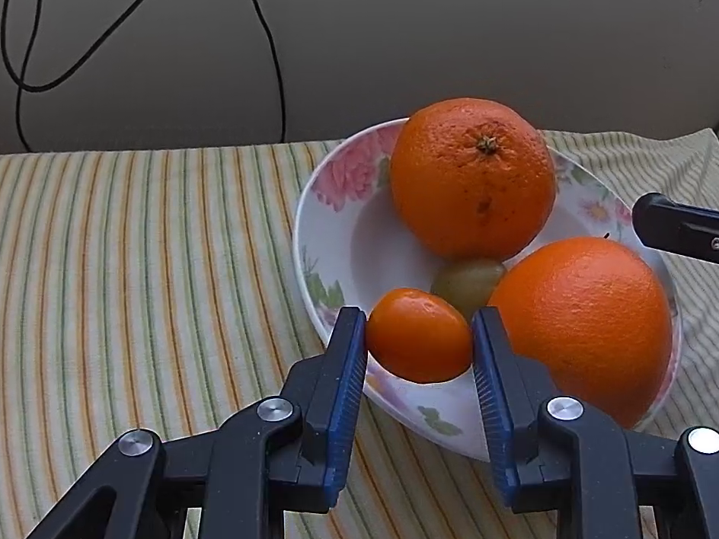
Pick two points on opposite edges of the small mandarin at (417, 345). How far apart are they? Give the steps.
Actual span ≈ 2.3 cm
Edge pixels: (405, 380), (435, 296)
Apparent span = √((435 − 405)² + (380 − 296)²) = 89 px
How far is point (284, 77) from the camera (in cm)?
37.9
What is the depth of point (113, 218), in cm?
17.8
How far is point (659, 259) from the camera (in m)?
0.211
